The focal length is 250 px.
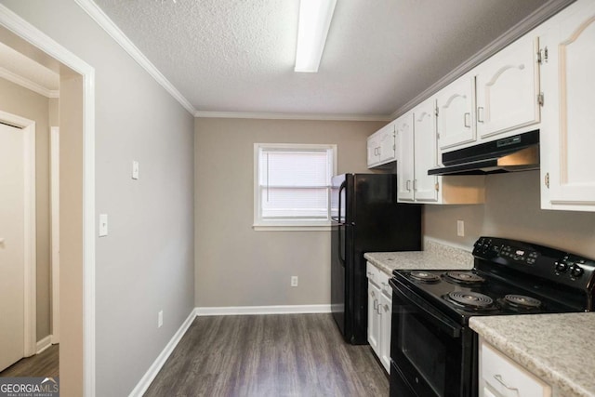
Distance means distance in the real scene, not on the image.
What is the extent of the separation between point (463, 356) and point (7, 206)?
3.29 metres

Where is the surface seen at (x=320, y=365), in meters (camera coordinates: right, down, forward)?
(0.20, 1.44, 2.20)

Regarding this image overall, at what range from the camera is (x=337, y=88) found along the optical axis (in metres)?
2.42

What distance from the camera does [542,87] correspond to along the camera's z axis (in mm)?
1095

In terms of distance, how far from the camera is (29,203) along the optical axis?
87.0 inches

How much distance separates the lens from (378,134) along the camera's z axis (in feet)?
9.43

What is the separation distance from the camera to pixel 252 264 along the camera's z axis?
3189 mm

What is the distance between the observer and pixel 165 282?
2301 millimetres

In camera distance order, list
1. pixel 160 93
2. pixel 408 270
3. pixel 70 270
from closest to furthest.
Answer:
pixel 70 270
pixel 408 270
pixel 160 93

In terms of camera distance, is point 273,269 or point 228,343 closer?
point 228,343

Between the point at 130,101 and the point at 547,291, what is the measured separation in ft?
8.93

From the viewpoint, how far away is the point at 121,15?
145 cm

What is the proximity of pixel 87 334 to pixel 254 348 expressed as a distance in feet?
4.94

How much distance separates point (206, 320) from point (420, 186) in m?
2.76

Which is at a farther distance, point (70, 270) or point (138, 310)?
point (138, 310)

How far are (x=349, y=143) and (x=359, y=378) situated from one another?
249 centimetres

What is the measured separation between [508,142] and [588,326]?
32.1 inches

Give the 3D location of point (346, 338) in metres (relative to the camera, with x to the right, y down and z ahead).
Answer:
(0.49, 1.40, 2.55)

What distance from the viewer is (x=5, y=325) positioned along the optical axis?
2053 millimetres

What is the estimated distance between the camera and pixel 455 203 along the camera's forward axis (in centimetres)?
183

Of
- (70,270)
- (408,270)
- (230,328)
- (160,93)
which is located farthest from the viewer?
(230,328)

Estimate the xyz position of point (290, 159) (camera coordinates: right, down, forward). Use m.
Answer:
(-0.09, -0.50, 3.26)
